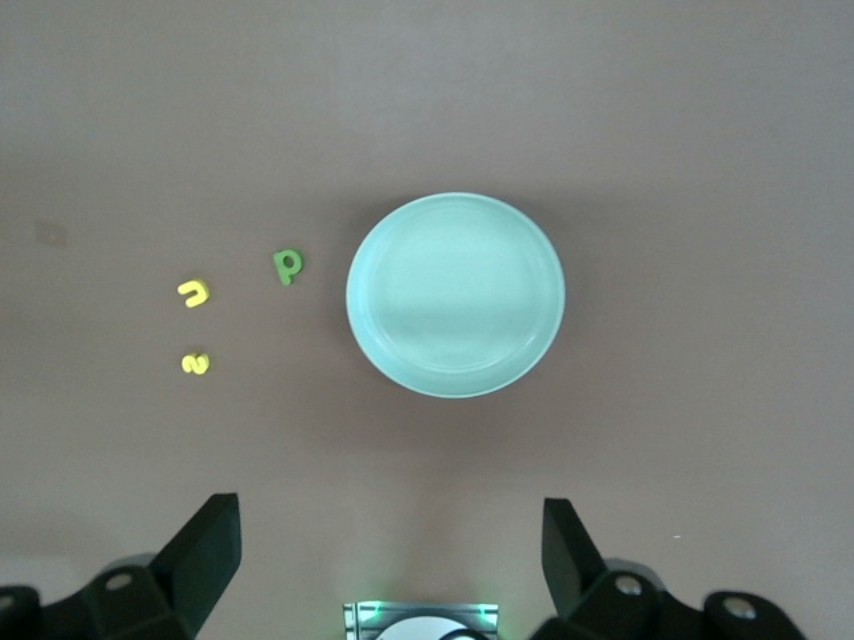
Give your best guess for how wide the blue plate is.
19.8 cm.
